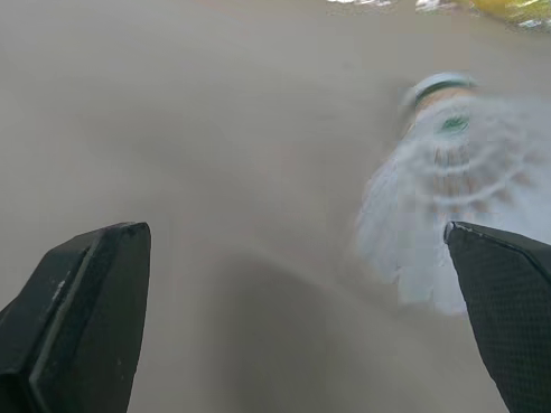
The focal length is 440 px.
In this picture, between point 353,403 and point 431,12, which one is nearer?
point 353,403

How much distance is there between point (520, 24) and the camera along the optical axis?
0.204 meters

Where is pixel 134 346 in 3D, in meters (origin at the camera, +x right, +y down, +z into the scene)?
(-0.027, 0.026, 0.082)

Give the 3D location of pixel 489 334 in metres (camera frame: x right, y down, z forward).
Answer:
(0.040, 0.024, 0.084)

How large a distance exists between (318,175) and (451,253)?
5.5 centimetres

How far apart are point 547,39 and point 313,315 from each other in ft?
0.591

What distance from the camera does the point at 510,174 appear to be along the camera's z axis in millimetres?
140

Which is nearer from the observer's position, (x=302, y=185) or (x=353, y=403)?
(x=353, y=403)

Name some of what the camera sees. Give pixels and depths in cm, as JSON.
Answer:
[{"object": "shuttlecock", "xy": [461, 189], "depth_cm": 13.8}]

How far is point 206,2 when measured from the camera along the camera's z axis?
215 mm

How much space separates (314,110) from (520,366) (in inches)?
4.41

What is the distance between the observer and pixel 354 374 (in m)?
0.104

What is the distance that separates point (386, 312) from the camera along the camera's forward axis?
11.5cm

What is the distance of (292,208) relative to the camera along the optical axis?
0.136 m

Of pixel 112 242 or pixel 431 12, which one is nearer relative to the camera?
pixel 112 242

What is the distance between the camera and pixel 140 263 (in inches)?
3.52

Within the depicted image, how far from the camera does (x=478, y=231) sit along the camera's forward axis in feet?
0.303
